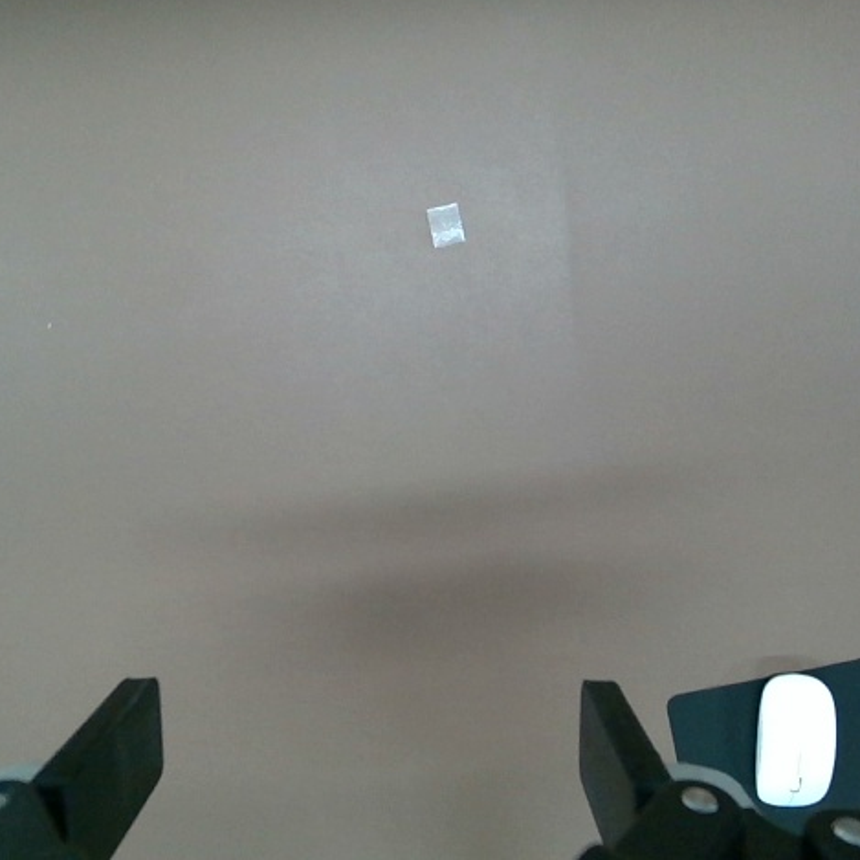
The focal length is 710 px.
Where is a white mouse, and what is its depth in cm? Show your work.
Pixel: (796, 721)
Edges: (795, 673), (795, 805)
Size in the image = 805 - 673 = 132 px
True size ≈ 10.7 cm
Distance = focal length · true size / size in the image = 710 · 10.7 / 132 = 57.6 cm
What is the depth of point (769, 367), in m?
0.541
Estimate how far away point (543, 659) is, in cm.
57.6
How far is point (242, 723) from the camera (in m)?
0.597
